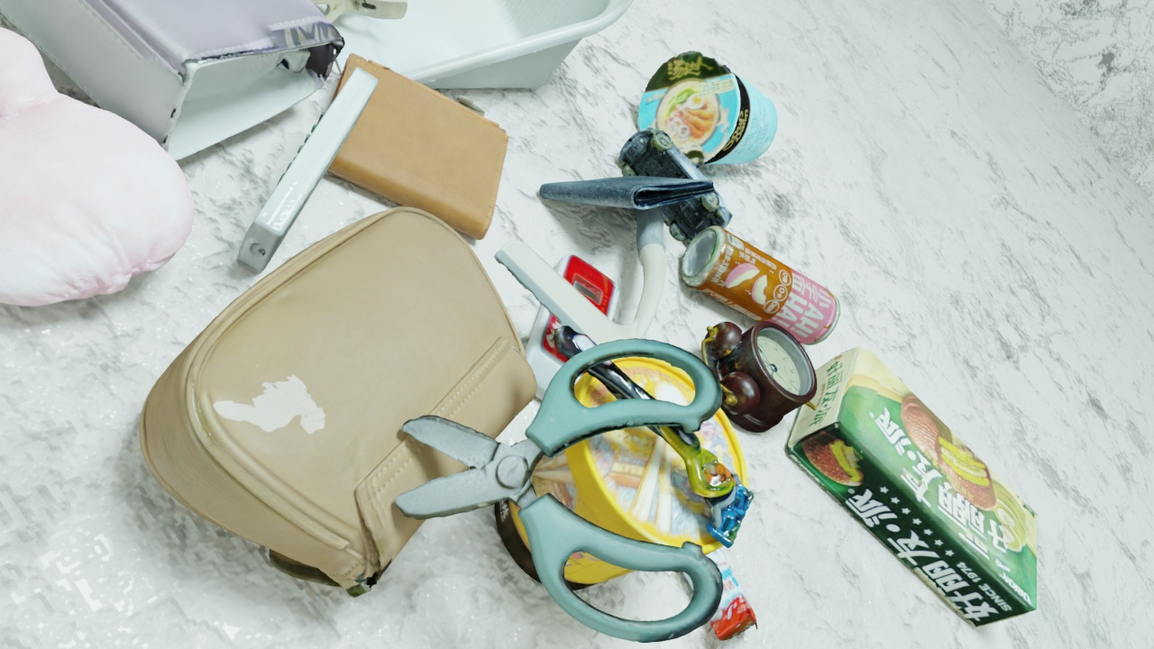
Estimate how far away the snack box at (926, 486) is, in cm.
72.1
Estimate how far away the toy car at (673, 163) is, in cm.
75.7
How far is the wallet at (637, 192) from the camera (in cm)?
68.9
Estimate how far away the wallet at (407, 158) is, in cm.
59.9
